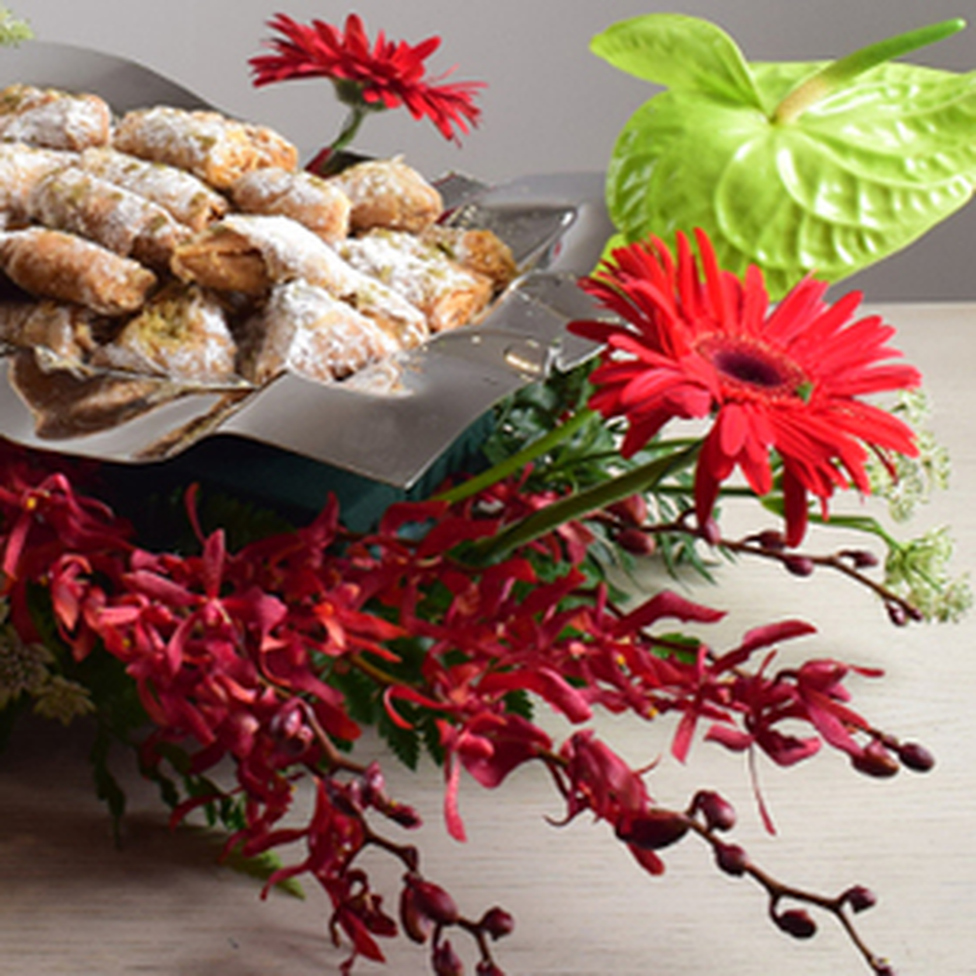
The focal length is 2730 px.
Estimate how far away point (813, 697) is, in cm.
80.7
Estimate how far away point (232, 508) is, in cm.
91.8
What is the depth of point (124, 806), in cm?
90.9
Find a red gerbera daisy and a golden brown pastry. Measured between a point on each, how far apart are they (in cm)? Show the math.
Red gerbera daisy: pixel (746, 372), depth: about 79.0 cm
Golden brown pastry: pixel (204, 145), depth: about 102.8 cm
Difference across the image: about 17.1 cm
Depth difference = 102.8 - 79.0 = 23.8 cm
Total distance = sqrt(difference across the image^2 + depth difference^2) = sqrt(17.1^2 + 23.8^2) = 29.3 cm
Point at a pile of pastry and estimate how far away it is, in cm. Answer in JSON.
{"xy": [152, 239], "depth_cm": 95.8}
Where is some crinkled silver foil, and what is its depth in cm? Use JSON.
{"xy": [152, 407], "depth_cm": 87.3}
